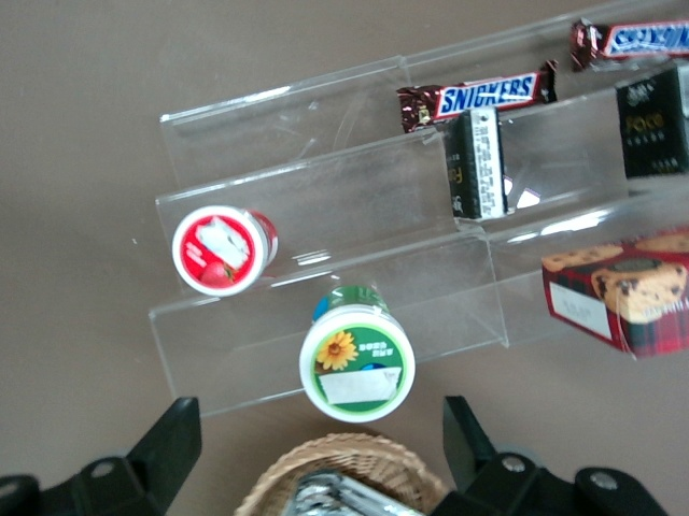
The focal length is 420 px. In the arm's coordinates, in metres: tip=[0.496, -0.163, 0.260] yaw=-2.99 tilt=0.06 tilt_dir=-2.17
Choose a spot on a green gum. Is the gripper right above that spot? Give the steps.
Green gum: at (361, 366)
Where the gripper would land: (325, 366)
Error right in the picture ≈ 0.016 m
Error up in the picture ≈ 0.000 m
Picture right, in the arm's axes = (cos(yaw), sin(yaw)) = (cos(-2.99), sin(-2.99)) = (-0.989, -0.151)
Picture up, in the arm's axes = (-sin(yaw), cos(yaw)) = (0.151, -0.989)
Move = error right × picture right + error up × picture up = 0.016 × (-0.989, -0.151) + 0.000 × (0.151, -0.989) = (-0.016, -0.002) m
New position = tip + move = (0.496, -0.163) + (-0.016, -0.002) = (0.480, -0.165) m
Length of the move = √((-0.016)² + (-0.002)²) = 0.016 m
Lined up (within 0.02 m)? 0.016 < 0.02, so yes
